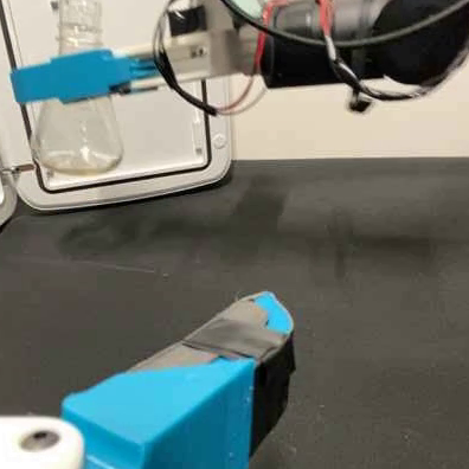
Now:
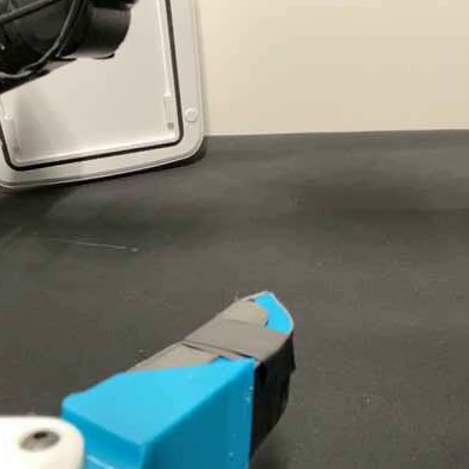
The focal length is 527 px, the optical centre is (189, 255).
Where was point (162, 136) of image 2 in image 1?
[191, 161]
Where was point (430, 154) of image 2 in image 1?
[459, 181]
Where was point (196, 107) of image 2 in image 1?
[224, 133]
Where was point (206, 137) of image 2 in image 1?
[234, 162]
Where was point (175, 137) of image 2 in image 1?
[204, 162]
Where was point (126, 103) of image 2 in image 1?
[155, 129]
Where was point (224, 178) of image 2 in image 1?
[250, 202]
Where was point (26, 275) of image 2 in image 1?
[57, 297]
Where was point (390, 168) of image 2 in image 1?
[418, 195]
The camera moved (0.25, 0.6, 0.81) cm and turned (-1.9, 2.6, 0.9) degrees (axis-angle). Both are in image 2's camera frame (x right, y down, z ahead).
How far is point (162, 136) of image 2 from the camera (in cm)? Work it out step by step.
In image 1: (191, 161)
Lens distortion: small
Corrected for the turn = (191, 161) rotated by (1.9, -2.6, -0.9) degrees = (165, 143)
Disparity in y = 143 - 136 = 7 px, too small to triangulate
Estimated depth ≈ 65.3 cm
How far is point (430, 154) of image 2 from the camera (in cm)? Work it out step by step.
In image 1: (459, 181)
Lens distortion: small
Corrected for the turn = (459, 181) rotated by (1.9, -2.6, -0.9) degrees = (429, 161)
Disparity in y = 161 - 154 = 7 px, too small to triangulate
Estimated depth ≈ 61.1 cm
